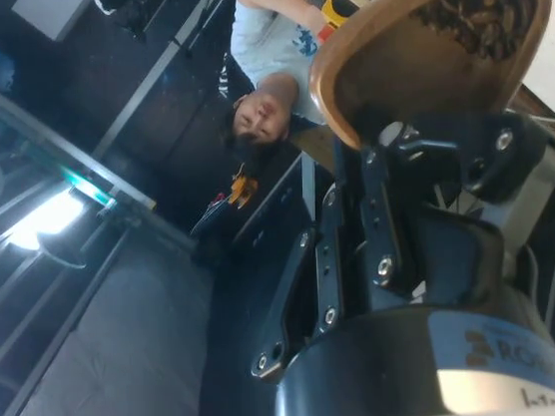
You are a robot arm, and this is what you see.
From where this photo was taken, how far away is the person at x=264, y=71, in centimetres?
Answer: 197.5 cm, roughly.
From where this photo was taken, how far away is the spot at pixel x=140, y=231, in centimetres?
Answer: 470.1 cm, roughly.
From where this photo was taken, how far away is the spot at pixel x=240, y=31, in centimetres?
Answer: 191.9 cm, roughly.
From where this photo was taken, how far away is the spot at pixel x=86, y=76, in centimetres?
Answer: 460.9 cm, roughly.
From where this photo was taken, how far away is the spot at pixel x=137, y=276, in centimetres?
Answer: 403.7 cm, roughly.
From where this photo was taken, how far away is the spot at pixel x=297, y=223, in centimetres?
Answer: 401.7 cm, roughly.
